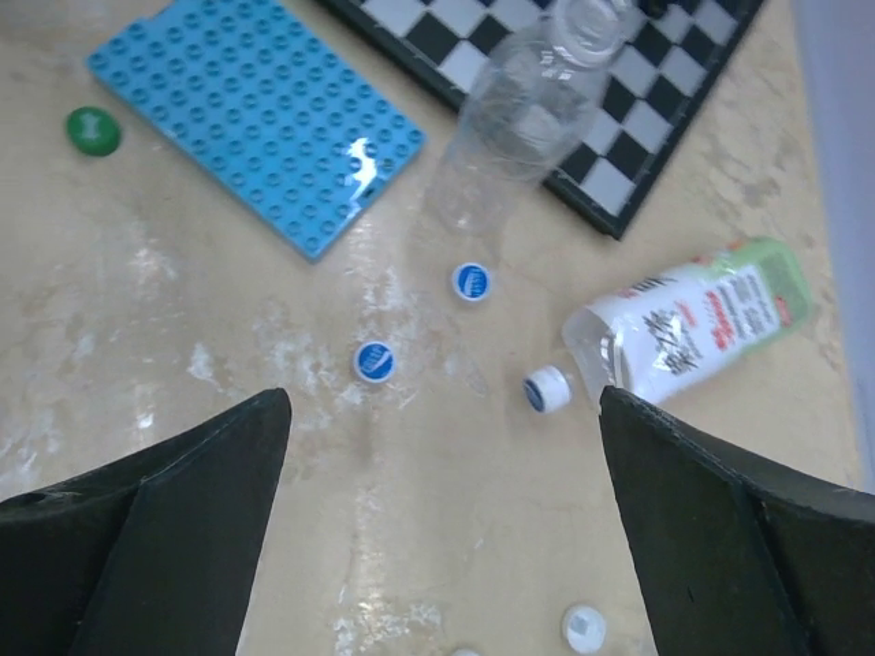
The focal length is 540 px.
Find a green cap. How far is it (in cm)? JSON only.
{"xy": [92, 130], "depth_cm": 33.7}
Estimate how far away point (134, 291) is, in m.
0.342
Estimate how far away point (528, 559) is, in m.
0.390
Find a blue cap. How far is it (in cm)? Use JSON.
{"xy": [375, 358], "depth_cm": 36.4}
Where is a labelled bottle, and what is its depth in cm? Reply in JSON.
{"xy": [661, 335], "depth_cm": 36.3}
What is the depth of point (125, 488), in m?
0.080
